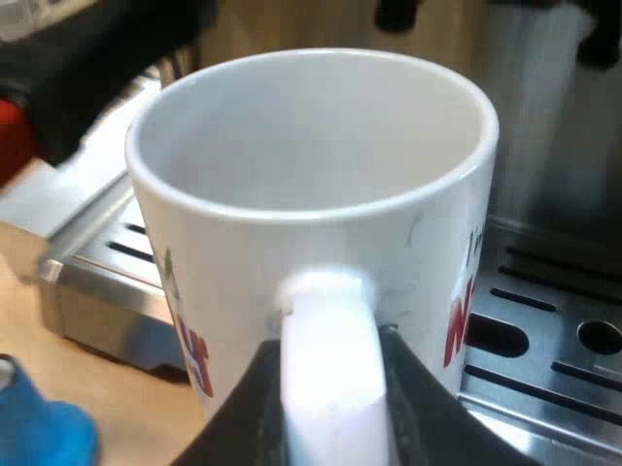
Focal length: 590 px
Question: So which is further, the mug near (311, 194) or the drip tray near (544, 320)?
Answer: The drip tray

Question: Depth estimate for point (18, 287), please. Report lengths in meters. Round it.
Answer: 0.37 m

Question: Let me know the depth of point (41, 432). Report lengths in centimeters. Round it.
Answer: 26 cm

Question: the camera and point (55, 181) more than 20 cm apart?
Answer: Yep

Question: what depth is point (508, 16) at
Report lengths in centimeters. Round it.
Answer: 24 cm

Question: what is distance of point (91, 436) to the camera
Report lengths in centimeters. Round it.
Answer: 28 cm

